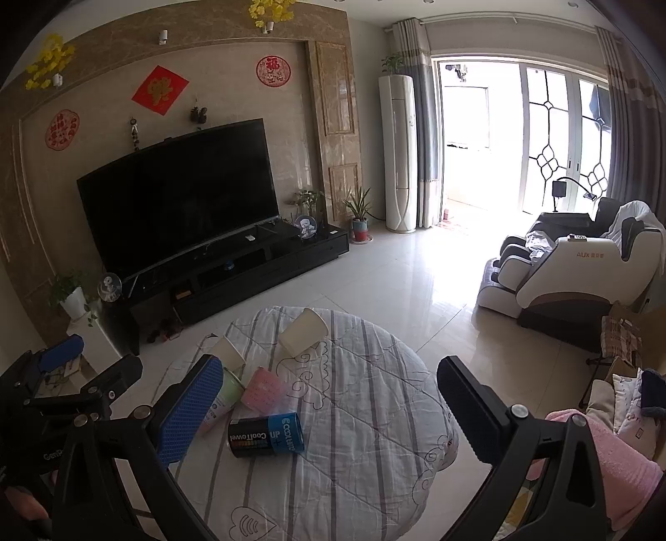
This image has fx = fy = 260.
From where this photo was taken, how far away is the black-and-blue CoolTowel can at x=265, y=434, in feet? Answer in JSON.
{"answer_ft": 1.0}
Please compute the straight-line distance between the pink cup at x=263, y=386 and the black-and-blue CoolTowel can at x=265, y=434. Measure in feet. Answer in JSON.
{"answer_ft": 0.3}
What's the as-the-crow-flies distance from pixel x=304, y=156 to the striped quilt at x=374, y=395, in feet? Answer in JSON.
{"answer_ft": 7.2}
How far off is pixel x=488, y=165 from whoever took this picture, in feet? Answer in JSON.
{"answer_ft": 7.5}
